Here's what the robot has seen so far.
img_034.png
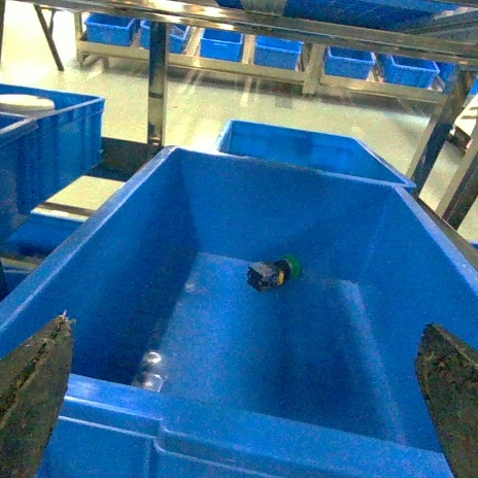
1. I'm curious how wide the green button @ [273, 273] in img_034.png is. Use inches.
1.5 in
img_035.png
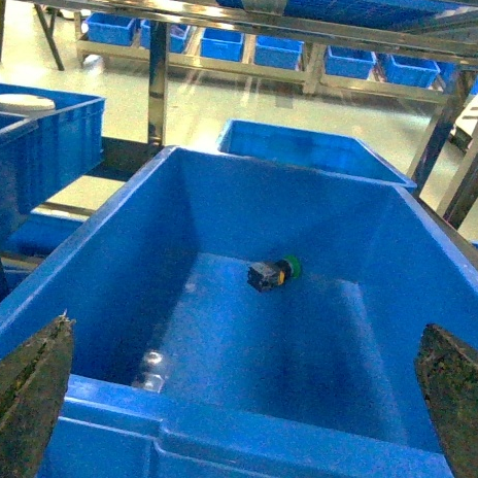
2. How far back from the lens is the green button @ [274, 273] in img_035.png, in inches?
23.7 in
